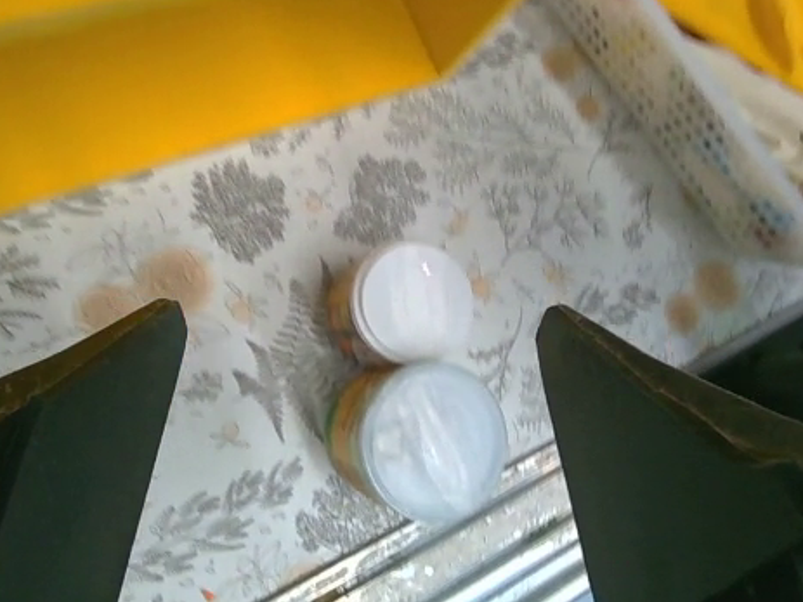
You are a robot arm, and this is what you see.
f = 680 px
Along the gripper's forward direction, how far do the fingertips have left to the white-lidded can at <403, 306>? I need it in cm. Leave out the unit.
11.3
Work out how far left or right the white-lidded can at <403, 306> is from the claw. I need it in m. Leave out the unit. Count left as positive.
-0.021
